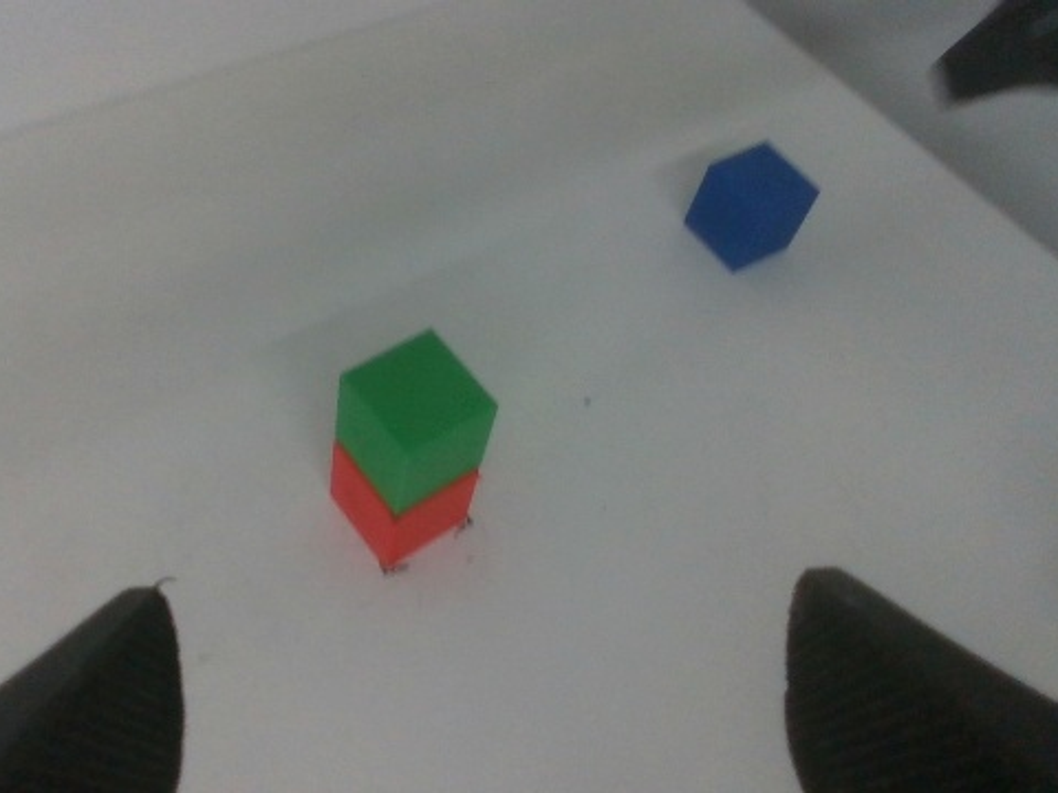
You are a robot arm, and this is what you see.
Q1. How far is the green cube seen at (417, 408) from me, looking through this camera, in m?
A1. 0.421 meters

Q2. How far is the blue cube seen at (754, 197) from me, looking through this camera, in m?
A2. 0.606 meters

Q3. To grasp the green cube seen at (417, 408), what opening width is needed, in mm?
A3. 67 millimeters

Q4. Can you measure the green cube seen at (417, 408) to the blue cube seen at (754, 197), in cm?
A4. 29.9 centimeters

